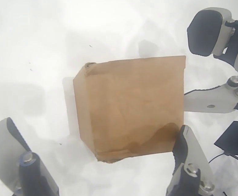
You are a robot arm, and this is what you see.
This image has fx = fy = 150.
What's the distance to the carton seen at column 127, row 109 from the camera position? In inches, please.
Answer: ~4.5 in.
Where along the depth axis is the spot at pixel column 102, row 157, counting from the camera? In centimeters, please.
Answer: ~10.8 cm.
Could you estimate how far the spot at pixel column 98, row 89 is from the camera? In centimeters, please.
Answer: ~11.0 cm.
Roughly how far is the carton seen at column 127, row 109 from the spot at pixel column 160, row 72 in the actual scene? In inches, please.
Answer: ~1.5 in.
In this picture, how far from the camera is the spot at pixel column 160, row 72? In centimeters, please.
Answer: ~12.0 cm.
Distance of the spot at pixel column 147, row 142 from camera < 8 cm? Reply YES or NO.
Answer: NO.
